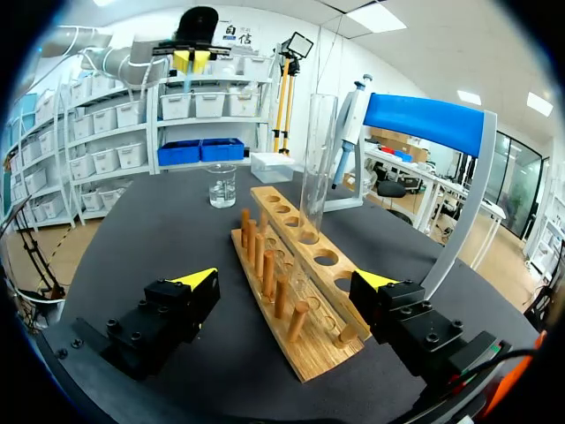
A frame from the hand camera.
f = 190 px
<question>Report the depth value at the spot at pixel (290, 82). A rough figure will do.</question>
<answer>Looks like 1.7 meters.</answer>
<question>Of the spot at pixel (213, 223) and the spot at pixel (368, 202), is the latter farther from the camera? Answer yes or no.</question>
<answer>Yes.</answer>
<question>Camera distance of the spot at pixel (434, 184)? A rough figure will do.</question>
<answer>The spot at pixel (434, 184) sits about 1.3 meters away.</answer>
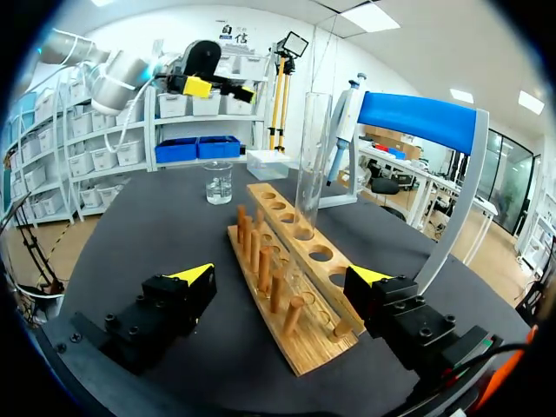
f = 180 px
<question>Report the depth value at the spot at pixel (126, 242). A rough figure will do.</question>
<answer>Looks like 0.2 meters.</answer>
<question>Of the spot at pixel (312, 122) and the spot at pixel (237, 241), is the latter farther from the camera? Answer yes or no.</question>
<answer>Yes.</answer>
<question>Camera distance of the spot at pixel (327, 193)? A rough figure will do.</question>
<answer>The spot at pixel (327, 193) sits about 0.5 meters away.</answer>
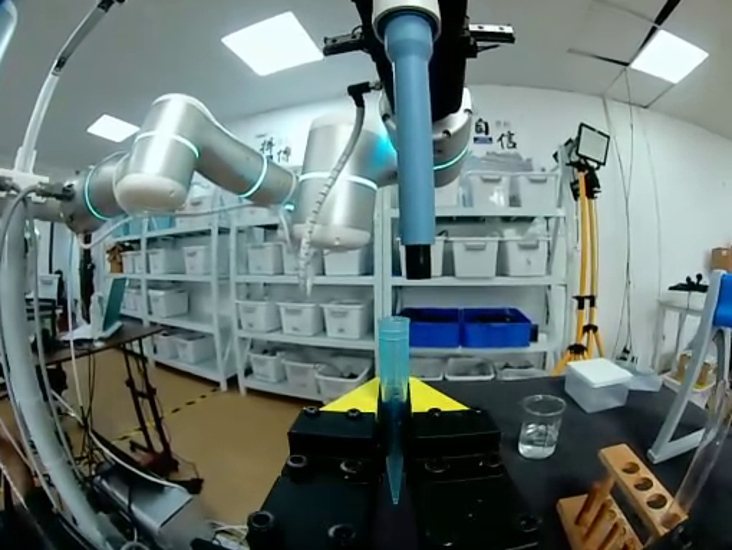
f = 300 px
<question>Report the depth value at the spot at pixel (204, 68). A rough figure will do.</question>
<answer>Looks like 1.8 meters.</answer>
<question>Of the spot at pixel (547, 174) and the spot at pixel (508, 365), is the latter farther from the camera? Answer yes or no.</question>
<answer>Yes.</answer>
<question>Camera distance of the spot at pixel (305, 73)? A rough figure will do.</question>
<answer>The spot at pixel (305, 73) sits about 2.1 meters away.</answer>
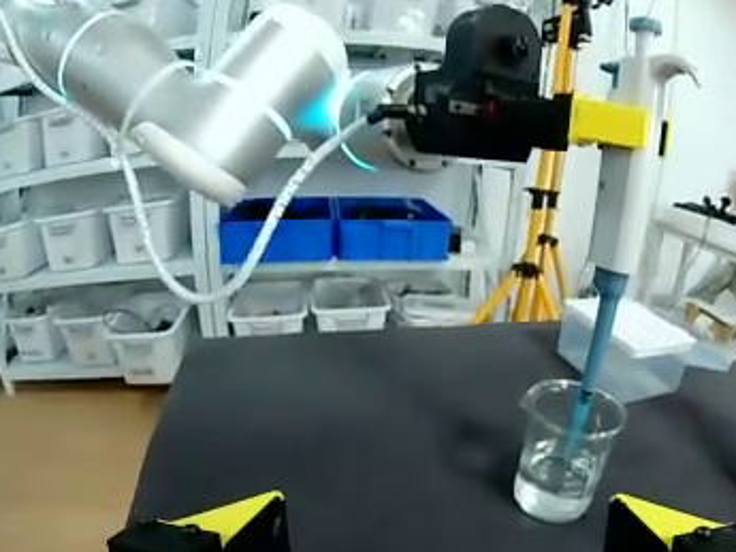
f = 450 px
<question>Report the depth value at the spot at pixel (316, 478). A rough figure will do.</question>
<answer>Looks like 0.3 meters.</answer>
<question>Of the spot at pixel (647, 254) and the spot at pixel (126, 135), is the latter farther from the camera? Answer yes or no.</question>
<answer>No.</answer>
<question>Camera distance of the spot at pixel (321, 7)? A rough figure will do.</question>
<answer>The spot at pixel (321, 7) sits about 1.4 meters away.</answer>
